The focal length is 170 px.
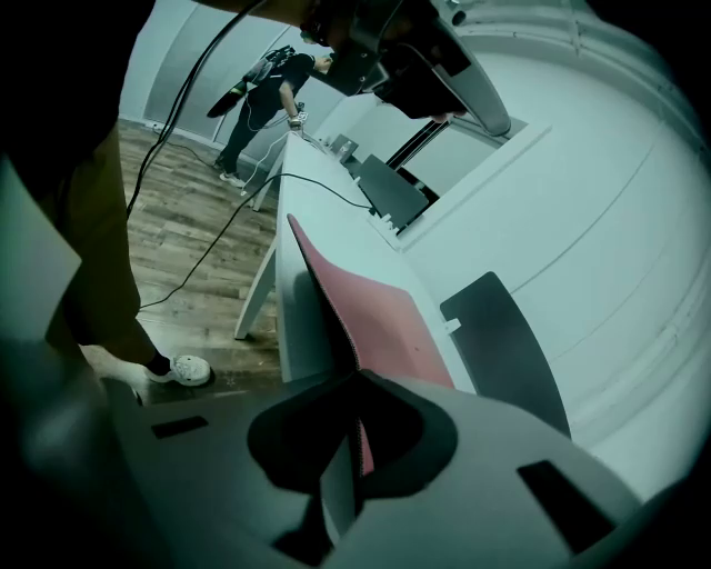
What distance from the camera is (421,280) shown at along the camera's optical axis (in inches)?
30.70

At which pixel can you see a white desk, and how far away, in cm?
(333, 229), 42.6 cm

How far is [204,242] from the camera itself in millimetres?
862

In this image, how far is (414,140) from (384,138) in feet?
1.212

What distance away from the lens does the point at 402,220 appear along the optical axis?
30.88 inches

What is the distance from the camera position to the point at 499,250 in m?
0.565

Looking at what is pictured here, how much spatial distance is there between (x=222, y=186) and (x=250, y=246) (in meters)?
0.836

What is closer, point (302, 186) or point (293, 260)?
point (293, 260)

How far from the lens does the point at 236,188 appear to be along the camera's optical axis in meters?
1.355

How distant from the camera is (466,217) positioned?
0.668 meters

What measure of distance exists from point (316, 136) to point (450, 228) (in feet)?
7.293

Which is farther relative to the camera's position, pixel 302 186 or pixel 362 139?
pixel 362 139

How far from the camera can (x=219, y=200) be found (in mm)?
1121

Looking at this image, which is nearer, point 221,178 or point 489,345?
point 489,345

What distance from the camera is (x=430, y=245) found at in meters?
0.769

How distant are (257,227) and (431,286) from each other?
4.660 ft

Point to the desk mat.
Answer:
(382, 316)

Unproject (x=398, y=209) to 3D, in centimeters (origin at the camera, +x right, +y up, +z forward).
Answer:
(20.5, 38.0, 81.3)

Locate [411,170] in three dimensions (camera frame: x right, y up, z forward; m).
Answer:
(0.403, 0.856, 1.108)
